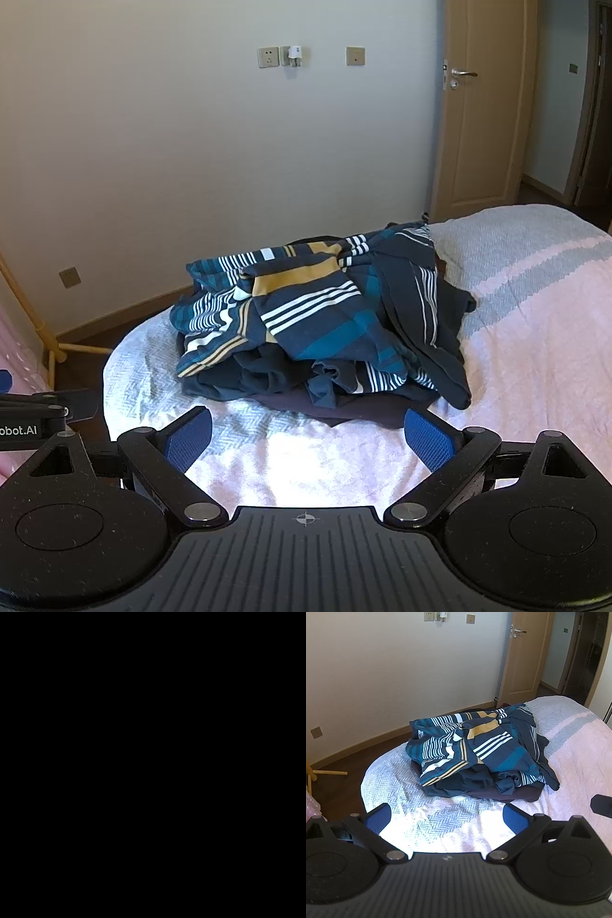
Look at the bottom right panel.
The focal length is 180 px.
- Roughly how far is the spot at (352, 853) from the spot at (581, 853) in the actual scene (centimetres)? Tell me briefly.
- Just about 9.1 cm.
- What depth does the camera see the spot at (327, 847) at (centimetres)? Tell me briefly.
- Close to 5.2 cm.
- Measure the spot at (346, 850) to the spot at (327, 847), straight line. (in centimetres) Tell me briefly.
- Roughly 1.0 cm in a straight line.
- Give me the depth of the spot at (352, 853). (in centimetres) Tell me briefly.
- That's 5.2 cm.
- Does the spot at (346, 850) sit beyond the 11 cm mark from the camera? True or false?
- False
